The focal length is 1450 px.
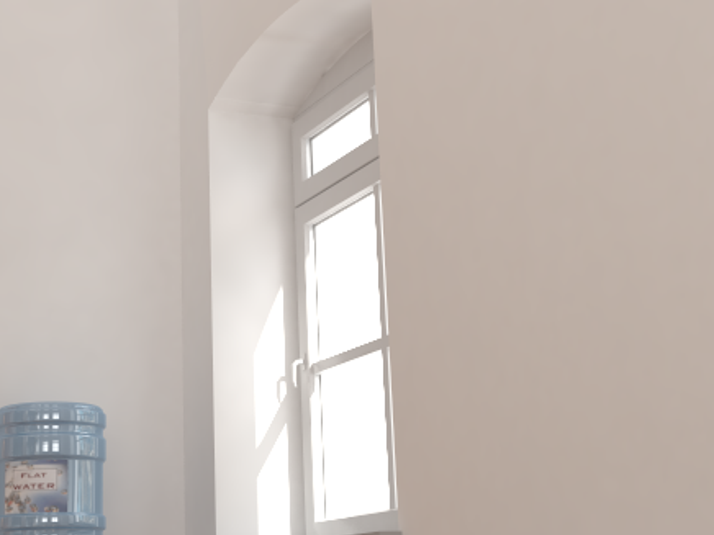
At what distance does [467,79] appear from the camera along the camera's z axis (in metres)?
3.72

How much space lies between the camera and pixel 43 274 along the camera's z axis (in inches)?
207

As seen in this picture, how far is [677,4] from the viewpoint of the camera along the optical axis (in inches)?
118

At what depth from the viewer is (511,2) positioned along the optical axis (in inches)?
140

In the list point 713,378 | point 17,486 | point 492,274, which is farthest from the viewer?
point 17,486

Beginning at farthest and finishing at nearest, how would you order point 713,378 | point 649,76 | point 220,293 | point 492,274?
1. point 220,293
2. point 492,274
3. point 649,76
4. point 713,378

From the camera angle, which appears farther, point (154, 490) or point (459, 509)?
point (154, 490)

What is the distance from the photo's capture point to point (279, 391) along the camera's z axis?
17.3 feet

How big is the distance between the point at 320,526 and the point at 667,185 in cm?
244

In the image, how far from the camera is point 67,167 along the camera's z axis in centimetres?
540

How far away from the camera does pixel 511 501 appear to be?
135 inches

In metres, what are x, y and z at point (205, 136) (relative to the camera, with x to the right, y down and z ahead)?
(-0.57, -0.49, 5.39)

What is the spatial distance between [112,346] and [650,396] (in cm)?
277

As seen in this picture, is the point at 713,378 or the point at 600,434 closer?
the point at 713,378

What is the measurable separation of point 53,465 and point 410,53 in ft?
5.95

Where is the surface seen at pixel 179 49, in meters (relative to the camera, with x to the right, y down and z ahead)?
(-0.71, -0.87, 5.72)

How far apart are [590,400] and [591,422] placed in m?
0.05

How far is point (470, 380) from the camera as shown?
362 cm

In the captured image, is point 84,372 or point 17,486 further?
point 84,372

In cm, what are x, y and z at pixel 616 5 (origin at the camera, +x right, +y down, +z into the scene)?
(57, -57, 318)

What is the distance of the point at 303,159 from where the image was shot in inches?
212

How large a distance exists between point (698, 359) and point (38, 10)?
342cm

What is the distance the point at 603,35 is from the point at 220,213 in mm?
2362
